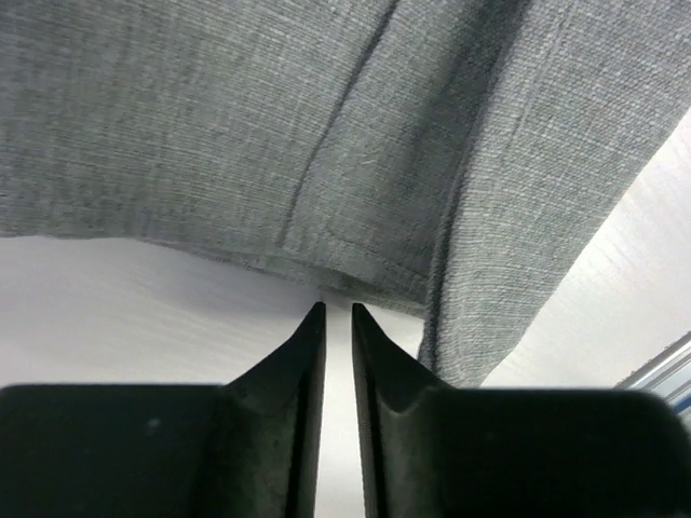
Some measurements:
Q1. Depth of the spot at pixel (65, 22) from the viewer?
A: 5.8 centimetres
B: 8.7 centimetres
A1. B

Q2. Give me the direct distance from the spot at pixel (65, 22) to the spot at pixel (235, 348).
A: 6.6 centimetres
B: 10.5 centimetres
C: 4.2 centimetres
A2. B

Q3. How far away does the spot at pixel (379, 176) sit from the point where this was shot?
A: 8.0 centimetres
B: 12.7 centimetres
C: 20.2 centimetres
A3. B

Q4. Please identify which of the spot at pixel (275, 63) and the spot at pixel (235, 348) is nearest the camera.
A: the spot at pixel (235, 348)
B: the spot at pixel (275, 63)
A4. B

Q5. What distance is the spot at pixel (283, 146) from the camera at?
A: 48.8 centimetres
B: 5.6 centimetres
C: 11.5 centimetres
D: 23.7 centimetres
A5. C

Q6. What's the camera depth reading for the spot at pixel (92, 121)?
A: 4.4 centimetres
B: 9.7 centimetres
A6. B

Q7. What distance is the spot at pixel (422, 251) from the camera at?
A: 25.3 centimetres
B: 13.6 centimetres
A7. B

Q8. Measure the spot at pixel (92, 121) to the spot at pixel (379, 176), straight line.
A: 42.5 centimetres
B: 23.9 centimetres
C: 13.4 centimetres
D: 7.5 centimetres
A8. D

